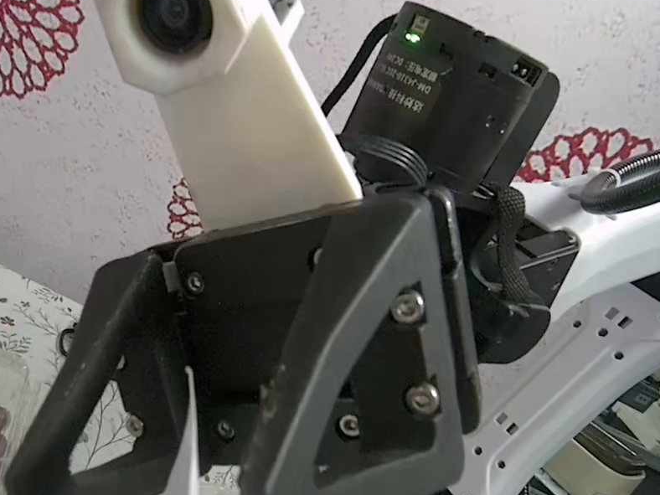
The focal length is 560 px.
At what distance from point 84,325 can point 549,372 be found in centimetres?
37.4

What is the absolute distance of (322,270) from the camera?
0.130 meters

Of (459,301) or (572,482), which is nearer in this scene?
(459,301)

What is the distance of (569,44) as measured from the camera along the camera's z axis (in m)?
0.681

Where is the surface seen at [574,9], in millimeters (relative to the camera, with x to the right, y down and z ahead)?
(240, -223, 671)

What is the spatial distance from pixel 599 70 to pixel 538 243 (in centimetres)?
51.1

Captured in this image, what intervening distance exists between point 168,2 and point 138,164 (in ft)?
1.941

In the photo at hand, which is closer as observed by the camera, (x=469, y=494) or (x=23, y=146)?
(x=469, y=494)

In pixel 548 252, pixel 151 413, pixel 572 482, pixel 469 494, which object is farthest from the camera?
pixel 572 482

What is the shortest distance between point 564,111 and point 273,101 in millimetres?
622

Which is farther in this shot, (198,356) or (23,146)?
(23,146)

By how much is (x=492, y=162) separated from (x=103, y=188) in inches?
23.38

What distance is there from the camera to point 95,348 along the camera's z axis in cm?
13.5

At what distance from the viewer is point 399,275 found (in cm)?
13.1

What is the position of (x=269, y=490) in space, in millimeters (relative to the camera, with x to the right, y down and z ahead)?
(-11, 41, 97)

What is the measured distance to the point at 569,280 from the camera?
27.1 cm

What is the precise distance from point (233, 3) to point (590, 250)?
0.204 metres

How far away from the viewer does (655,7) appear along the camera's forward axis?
679 mm

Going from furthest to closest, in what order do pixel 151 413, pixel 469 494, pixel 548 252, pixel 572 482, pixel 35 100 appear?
pixel 572 482 → pixel 35 100 → pixel 469 494 → pixel 548 252 → pixel 151 413

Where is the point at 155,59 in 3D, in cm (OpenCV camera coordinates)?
(-4.4, -4.4, 13.9)

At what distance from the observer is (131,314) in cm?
14.4

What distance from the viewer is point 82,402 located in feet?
0.425

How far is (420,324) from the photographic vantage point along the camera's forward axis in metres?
0.139
